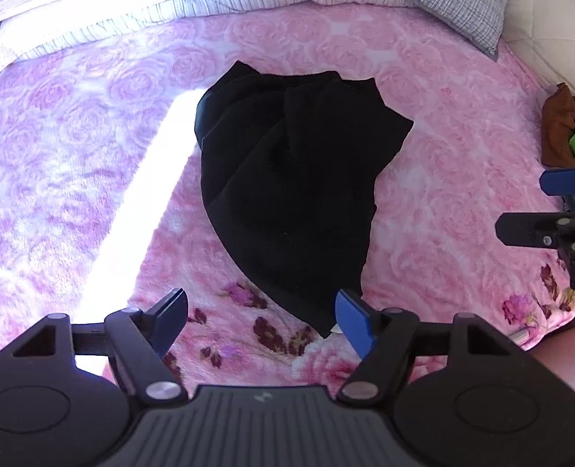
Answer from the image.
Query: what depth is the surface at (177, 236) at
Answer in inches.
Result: I'd say 17.5 inches.
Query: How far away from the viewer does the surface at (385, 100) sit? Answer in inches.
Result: Close to 23.3 inches.
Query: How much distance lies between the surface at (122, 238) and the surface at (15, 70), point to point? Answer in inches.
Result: Looks like 24.8 inches.
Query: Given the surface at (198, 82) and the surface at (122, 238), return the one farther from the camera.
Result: The farther one is the surface at (198, 82).
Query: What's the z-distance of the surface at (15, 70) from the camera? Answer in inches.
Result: Close to 22.2 inches.
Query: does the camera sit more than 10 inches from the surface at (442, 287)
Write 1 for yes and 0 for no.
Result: 1
